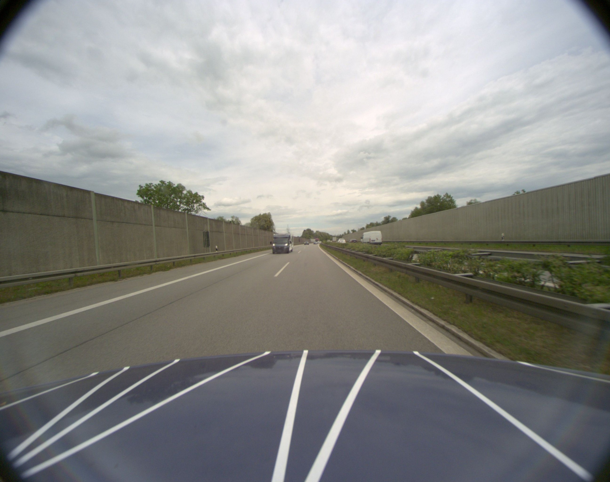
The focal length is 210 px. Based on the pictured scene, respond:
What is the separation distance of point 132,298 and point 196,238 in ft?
46.9

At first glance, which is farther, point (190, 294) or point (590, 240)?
point (590, 240)

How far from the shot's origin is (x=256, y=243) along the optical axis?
40.8 m

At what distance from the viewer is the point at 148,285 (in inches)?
343

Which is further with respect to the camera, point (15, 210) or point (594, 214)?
point (594, 214)

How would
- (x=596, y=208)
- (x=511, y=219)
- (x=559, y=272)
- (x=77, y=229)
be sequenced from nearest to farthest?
(x=559, y=272) → (x=77, y=229) → (x=596, y=208) → (x=511, y=219)

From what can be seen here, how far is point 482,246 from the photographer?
19368mm

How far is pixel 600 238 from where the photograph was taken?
1287 cm

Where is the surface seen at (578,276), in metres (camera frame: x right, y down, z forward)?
(4.12, 0.50, 3.24)

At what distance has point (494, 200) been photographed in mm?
20105

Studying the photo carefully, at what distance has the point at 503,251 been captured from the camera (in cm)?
1643

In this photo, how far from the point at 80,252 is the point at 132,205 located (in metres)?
4.08

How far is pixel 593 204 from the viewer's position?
517 inches

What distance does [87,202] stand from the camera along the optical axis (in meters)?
10.3

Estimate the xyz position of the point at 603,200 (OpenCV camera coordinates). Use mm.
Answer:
(17530, -2524, 12606)

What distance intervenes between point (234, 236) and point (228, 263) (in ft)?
43.8

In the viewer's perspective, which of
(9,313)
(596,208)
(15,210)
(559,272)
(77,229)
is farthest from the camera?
(596,208)

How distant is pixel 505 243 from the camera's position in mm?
17253

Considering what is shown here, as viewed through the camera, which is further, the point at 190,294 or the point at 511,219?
the point at 511,219

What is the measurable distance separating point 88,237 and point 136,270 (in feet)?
8.33

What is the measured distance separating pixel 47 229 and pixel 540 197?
95.4 feet

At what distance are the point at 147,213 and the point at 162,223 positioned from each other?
145 centimetres

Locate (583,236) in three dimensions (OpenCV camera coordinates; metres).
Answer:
(17.71, -0.45, 13.68)
